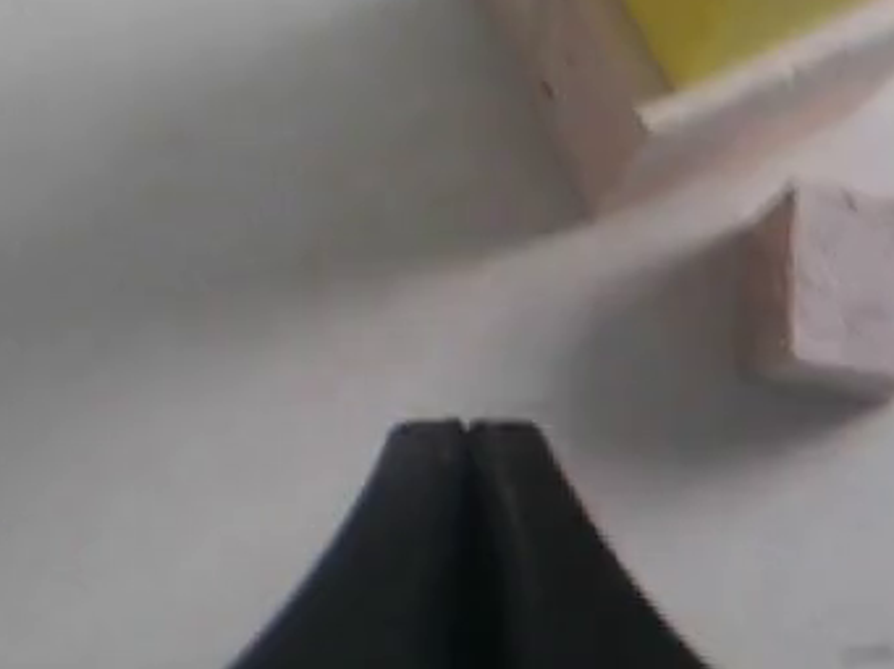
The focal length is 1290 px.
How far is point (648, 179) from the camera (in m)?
0.297
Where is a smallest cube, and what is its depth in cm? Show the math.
Position in the image: (855, 274)
Edge pixels: (854, 394), (860, 195)
Size in pixels = sqrt((860 - 854)^2 + (394 - 195)^2) = 199 px
True size ≈ 4.7 cm
Distance from the camera = focal length * true size / size in pixels = 1290 * 4.7 / 199 = 30.5 cm
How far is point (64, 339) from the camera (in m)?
0.308
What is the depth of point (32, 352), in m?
0.307
